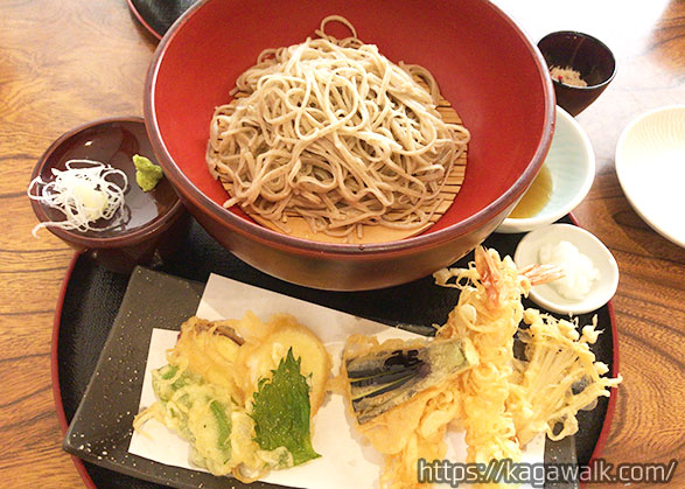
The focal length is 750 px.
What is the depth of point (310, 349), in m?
0.448
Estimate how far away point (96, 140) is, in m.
0.501
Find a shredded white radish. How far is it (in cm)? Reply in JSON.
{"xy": [81, 195], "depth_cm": 45.5}
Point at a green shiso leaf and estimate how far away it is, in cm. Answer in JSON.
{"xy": [284, 411], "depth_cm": 42.1}
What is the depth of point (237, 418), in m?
0.422
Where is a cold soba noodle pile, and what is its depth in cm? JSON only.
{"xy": [335, 139], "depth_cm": 45.4}
